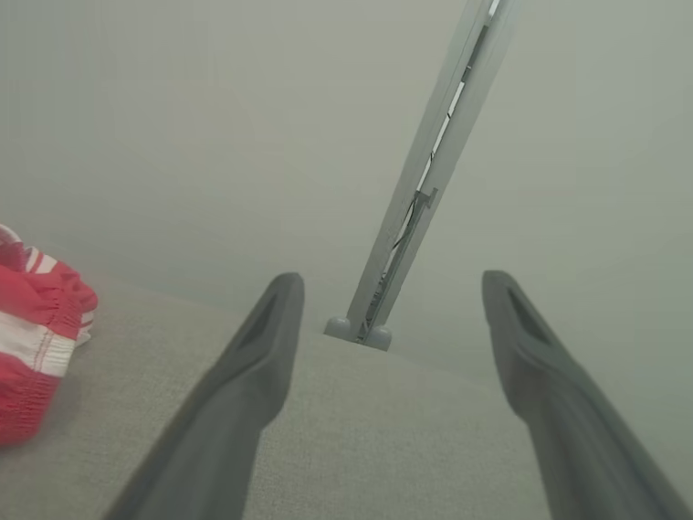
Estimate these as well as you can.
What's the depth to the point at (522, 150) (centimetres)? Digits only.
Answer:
64.8
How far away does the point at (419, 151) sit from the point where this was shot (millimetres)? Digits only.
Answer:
652
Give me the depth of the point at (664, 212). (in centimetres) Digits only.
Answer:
67.1
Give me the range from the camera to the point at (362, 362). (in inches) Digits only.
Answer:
17.6
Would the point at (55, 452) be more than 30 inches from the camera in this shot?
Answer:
nope
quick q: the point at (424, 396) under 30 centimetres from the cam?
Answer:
nope
